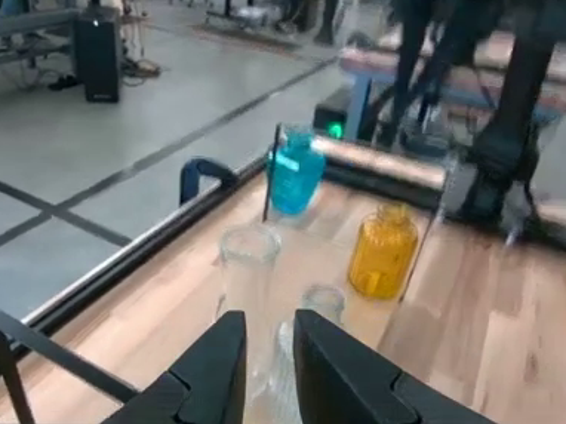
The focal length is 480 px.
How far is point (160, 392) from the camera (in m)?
0.068
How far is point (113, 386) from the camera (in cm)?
24.6
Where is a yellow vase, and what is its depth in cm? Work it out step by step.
Pixel: (387, 239)
Edges: (372, 296), (396, 206)
Size in pixels = sqrt((396 - 372)**2 + (296 - 206)**2) = 93 px
Actual size ~ 10.0 cm
Depth = focal length * actual size / size in pixels = 480 * 10.0 / 93 = 51.6 cm
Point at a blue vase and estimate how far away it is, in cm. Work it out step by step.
Pixel: (298, 163)
Edges: (276, 208), (312, 135)
Size in pixels = sqrt((312 - 276)**2 + (208 - 135)**2) = 81 px
Actual size ~ 12.3 cm
Depth = focal length * actual size / size in pixels = 480 * 12.3 / 81 = 72.9 cm
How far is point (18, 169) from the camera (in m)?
2.669
